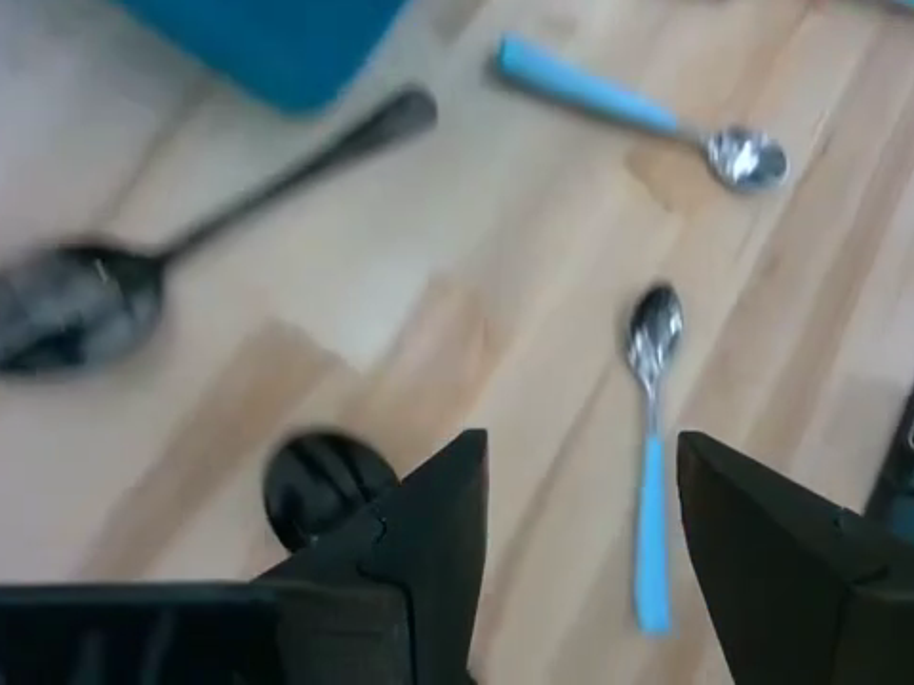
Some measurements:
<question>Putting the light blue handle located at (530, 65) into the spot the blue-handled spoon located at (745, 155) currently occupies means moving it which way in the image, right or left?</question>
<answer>right</answer>
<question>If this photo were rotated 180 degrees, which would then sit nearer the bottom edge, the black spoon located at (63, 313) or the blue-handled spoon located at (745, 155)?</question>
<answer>the blue-handled spoon</answer>
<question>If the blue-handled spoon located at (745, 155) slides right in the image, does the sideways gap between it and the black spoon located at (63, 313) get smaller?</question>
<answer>no</answer>
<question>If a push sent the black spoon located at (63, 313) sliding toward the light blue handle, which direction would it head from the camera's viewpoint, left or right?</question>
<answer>right</answer>
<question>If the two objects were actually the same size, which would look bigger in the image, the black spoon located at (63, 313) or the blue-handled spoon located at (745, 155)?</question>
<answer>the black spoon</answer>
